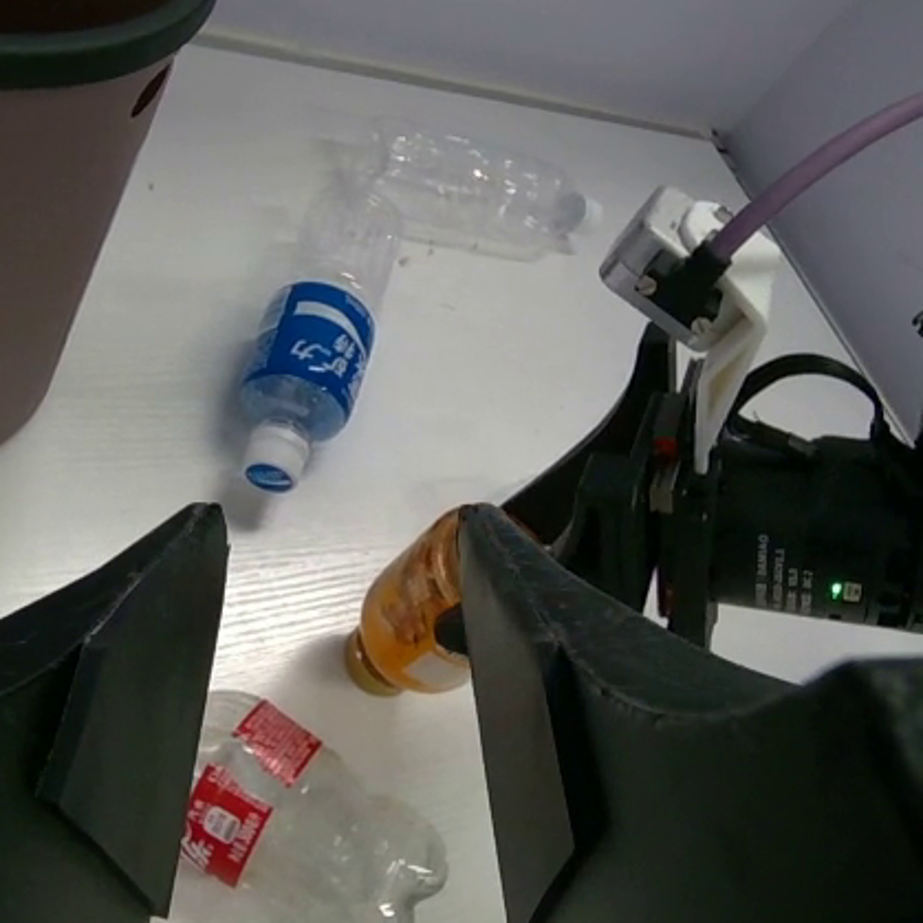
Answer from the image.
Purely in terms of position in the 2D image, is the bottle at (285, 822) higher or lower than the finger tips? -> lower
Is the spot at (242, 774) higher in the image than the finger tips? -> no
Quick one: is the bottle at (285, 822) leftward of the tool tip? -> yes
